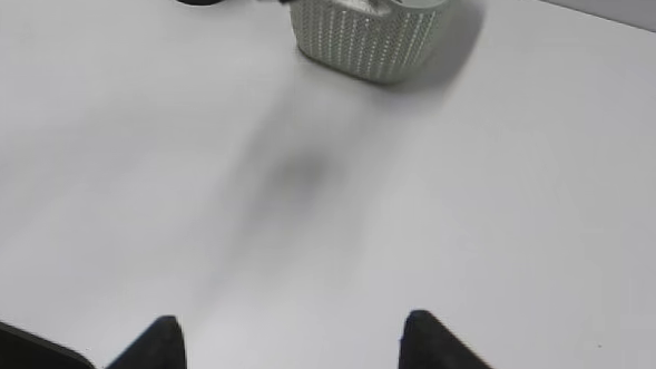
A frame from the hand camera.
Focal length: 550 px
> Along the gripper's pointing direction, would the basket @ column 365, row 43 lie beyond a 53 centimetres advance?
No
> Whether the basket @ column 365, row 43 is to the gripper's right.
Yes
